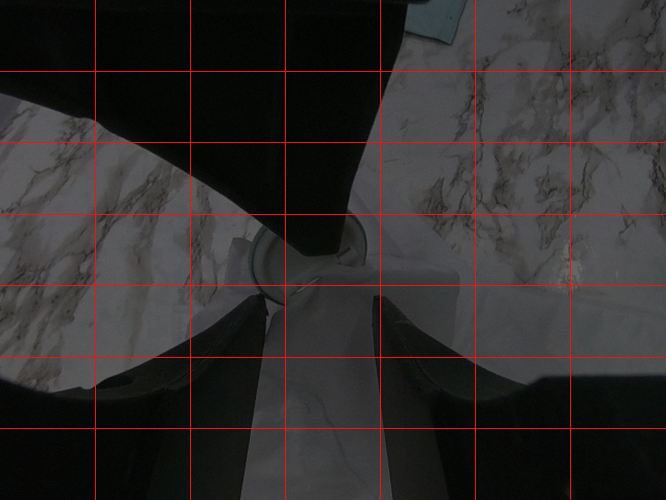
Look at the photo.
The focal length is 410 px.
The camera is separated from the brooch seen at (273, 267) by 5.6 inches.
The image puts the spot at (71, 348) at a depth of 13.9 inches.
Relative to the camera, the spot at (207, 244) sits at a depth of 14.5 inches.
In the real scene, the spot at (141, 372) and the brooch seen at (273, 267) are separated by 2.6 inches, point to point.
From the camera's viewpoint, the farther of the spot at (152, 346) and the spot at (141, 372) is the spot at (152, 346).
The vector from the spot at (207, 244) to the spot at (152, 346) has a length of 3.9 inches.
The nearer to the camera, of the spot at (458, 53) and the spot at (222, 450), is the spot at (222, 450).
